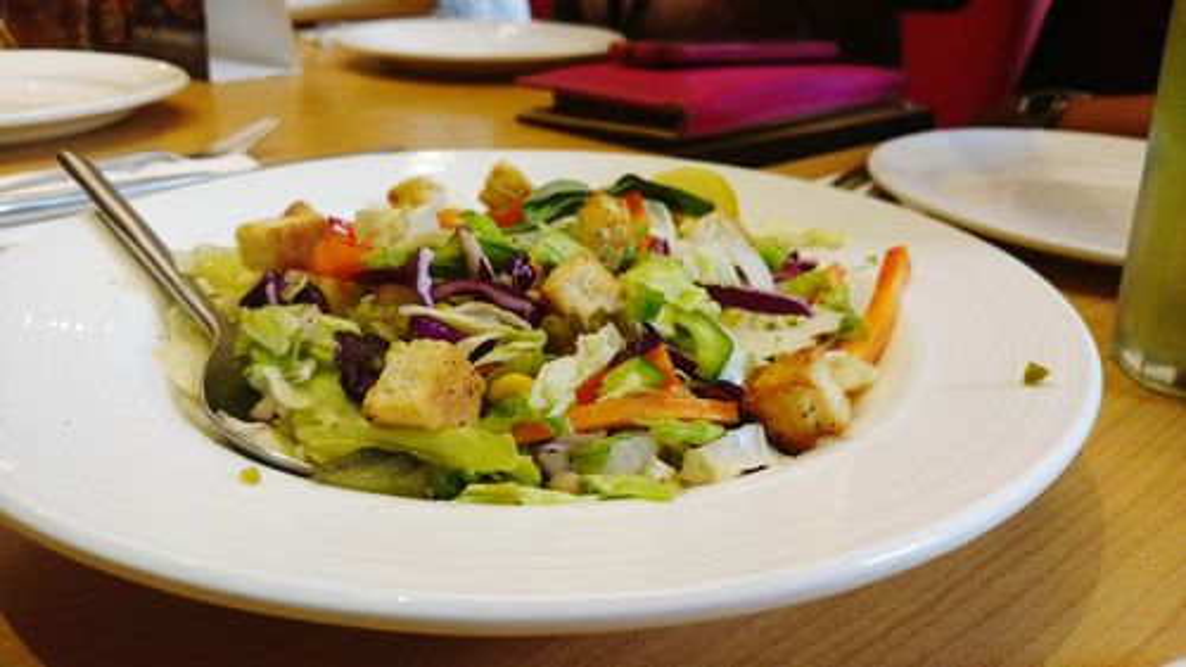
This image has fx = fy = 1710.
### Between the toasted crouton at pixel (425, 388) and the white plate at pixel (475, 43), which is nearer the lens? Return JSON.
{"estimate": "toasted crouton"}

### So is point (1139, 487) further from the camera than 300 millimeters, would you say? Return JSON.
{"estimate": true}

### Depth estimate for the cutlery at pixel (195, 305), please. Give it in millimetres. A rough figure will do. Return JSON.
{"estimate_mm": 561}

